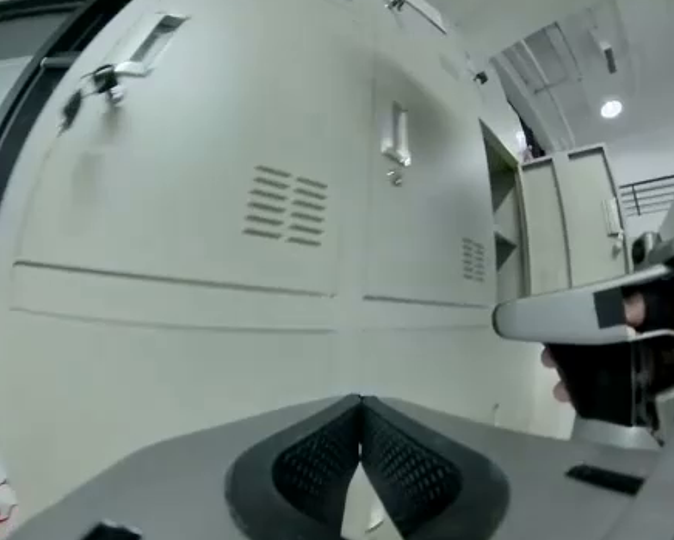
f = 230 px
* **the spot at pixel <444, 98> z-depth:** 367 mm
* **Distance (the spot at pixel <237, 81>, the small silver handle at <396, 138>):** 197 mm
